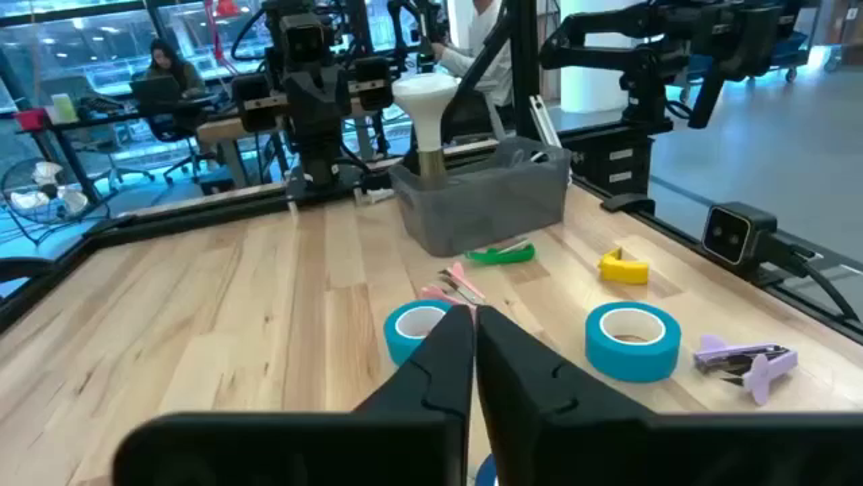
How wide should I open the fingers to get around the tape roll at pixel <634, 331>? Tell me briefly. It's about 5.8 centimetres across.
